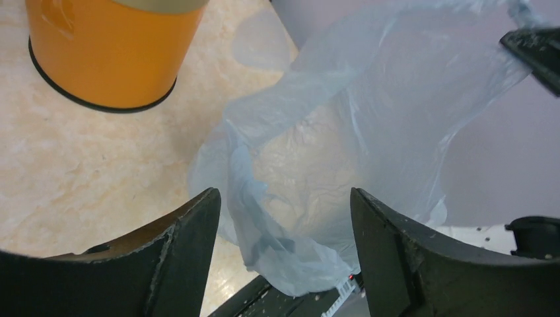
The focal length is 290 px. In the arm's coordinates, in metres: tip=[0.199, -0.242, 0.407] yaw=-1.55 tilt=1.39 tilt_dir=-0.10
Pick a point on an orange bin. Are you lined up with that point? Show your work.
Orange bin: at (109, 44)
Going straight down, the gripper lands at: (148, 269)
Error right in the picture ≈ -0.130 m
Error up in the picture ≈ 0.247 m
Picture right, in the arm's axes = (cos(yaw), sin(yaw)) = (cos(-1.55), sin(-1.55)) = (0.021, -1.000)
Picture up, in the arm's axes = (-sin(yaw), cos(yaw)) = (1.000, 0.021)
Move = error right × picture right + error up × picture up = -0.130 × (0.021, -1.000) + 0.247 × (1.000, 0.021) = (0.244, 0.135) m
Target = tip + move = (0.199, -0.242) + (0.244, 0.135) = (0.443, -0.107) m
Distance to move = √(0.244² + 0.135²) = 0.279 m
Lined up (within 0.02 m)? 0.279 ≥ 0.02, so no
